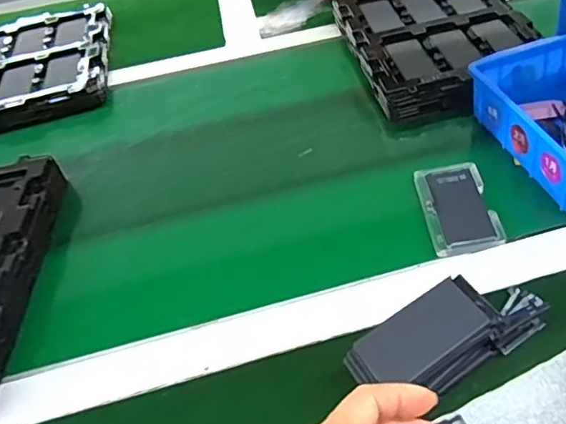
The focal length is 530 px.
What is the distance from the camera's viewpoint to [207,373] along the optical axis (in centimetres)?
41.8

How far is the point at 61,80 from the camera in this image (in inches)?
28.81

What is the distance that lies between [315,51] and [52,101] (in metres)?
0.33

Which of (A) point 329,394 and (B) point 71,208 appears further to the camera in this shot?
(B) point 71,208

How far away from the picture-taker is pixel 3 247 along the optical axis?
505mm

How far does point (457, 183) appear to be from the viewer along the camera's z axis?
48.7 centimetres

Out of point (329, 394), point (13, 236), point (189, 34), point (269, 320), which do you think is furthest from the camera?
point (189, 34)

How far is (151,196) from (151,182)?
0.02 meters

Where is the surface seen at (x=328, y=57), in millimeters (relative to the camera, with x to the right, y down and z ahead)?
(60, -201, 675)

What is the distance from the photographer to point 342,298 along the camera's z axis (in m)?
0.44

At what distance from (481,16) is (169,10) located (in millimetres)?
502

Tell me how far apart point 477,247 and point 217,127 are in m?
0.33

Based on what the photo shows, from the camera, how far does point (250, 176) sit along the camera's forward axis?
0.57 metres

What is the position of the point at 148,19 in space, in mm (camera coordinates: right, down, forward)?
(-209, -308, 861)

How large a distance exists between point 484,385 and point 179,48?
2.028ft

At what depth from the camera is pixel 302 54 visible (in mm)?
695

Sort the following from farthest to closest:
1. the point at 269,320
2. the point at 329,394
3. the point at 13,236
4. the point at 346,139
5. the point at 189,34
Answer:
the point at 189,34
the point at 346,139
the point at 13,236
the point at 269,320
the point at 329,394

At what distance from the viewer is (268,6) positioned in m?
0.82

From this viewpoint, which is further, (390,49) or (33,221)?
(390,49)

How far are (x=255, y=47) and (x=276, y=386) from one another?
0.49 meters

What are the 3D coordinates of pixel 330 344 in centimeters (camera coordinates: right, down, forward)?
(3.8, 9.8, 41.4)

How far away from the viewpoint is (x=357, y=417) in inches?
10.07
